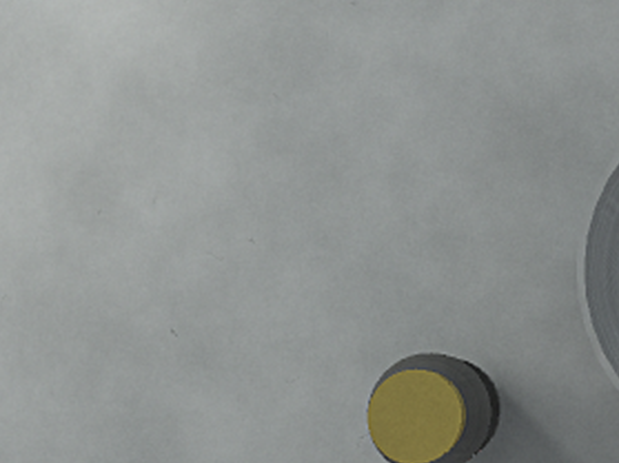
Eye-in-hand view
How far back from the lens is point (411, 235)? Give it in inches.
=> Roughly 15.6 in.
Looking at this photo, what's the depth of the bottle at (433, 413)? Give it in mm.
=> Roughly 283 mm.
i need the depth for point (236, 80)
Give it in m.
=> Roughly 0.430 m.
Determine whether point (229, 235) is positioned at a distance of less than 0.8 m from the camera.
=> Yes.
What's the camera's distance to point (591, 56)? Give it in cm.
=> Roughly 38.6 cm.
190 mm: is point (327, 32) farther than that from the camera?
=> Yes.
